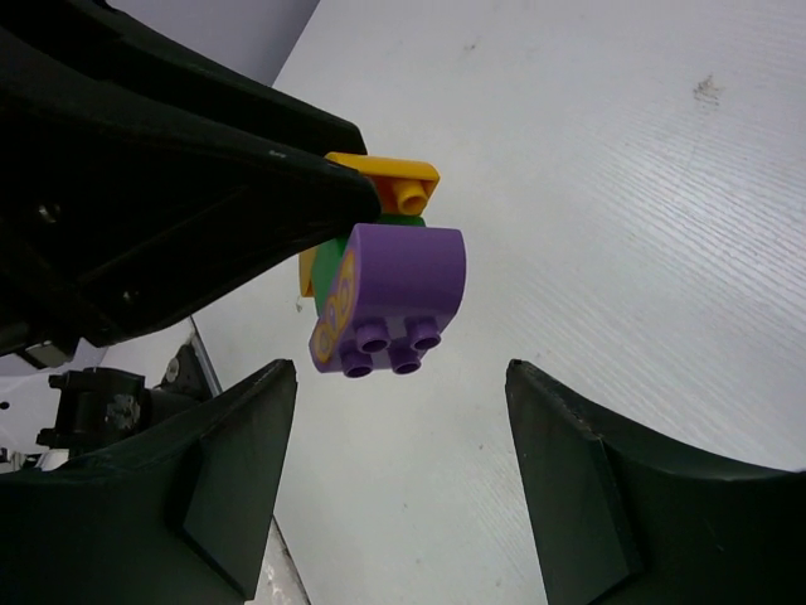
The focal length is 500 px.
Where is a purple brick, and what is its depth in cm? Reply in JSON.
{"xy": [396, 293], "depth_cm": 13.1}
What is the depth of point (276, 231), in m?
0.137
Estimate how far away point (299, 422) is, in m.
0.434
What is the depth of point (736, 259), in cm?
24.7
